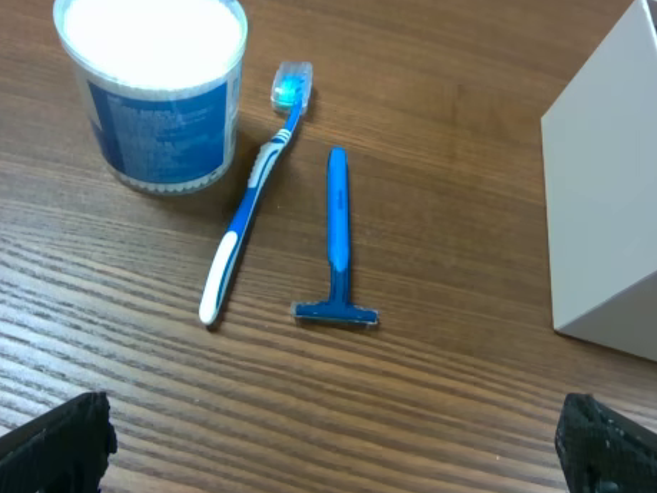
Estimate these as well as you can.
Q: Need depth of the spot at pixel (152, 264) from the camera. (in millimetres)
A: The spot at pixel (152, 264) sits about 233 millimetres away.
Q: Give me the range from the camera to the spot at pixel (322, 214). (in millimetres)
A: 269 millimetres.
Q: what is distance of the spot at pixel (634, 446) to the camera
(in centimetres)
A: Somewhere near 7.0 centimetres.
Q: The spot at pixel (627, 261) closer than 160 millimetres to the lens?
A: no
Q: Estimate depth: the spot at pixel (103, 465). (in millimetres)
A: 94 millimetres from the camera.
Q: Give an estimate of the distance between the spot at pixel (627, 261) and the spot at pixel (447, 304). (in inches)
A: About 3.5 inches.
